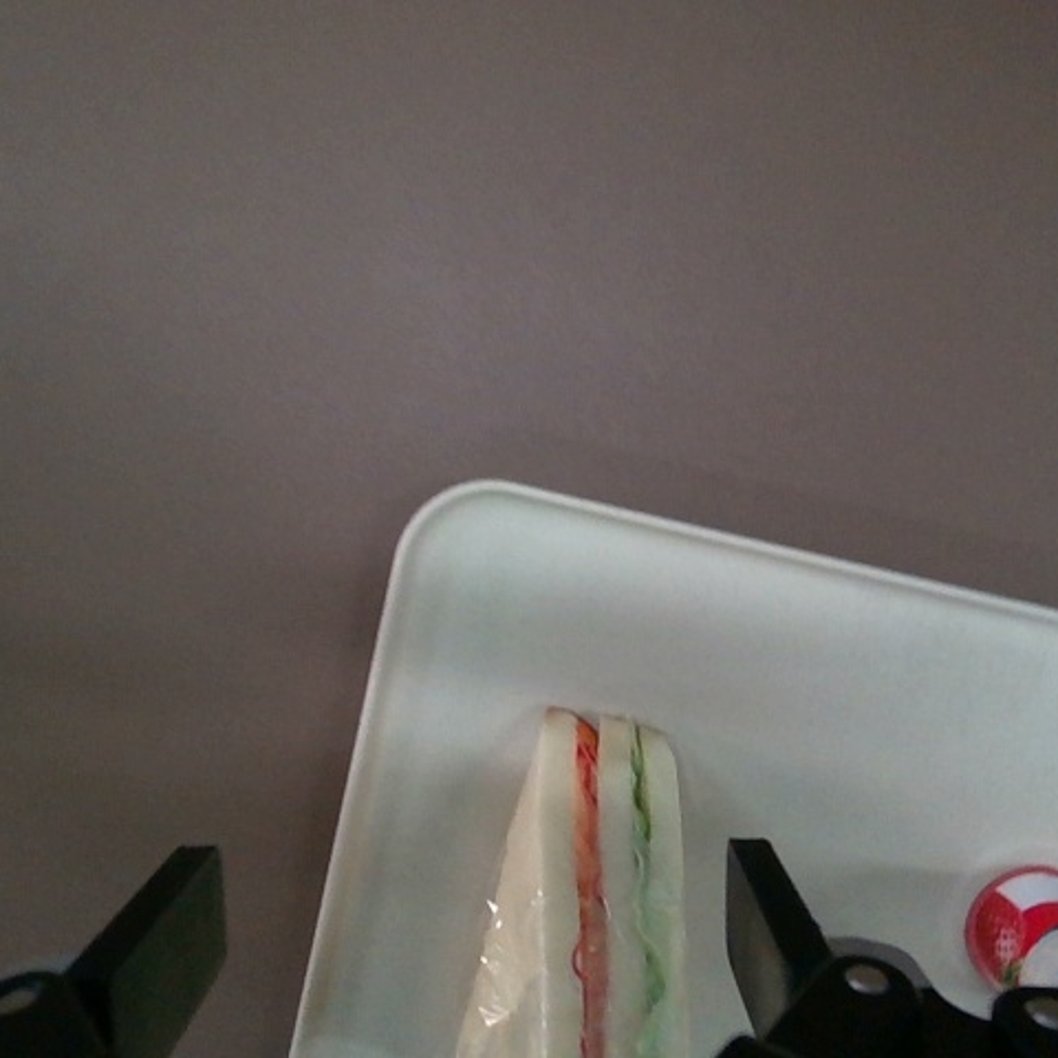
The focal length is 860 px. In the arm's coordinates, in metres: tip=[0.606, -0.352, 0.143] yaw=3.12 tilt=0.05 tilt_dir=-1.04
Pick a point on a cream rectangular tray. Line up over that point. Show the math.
Cream rectangular tray: pixel (486, 574)
Spot straight below the gripper: (508, 642)
Offset right in the picture ≈ -0.008 m
Offset up in the picture ≈ 0.024 m
Picture right, in the arm's axes = (cos(yaw), sin(yaw)) = (cos(3.12), sin(3.12)) = (-1.000, 0.022)
Picture up, in the arm's axes = (-sin(yaw), cos(yaw)) = (-0.022, -1.000)
Move = offset right × picture right + offset up × picture up = -0.008 × (-1.000, 0.022) + 0.024 × (-0.022, -1.000) = (0.007, -0.024) m
New position = tip + move = (0.606, -0.352) + (0.007, -0.024) = (0.613, -0.376) m
Length of the move = √(0.007² + (-0.024)²) = 0.025 m
Already lined up (within 0.02 m)? 0.025 ≥ 0.02, so no
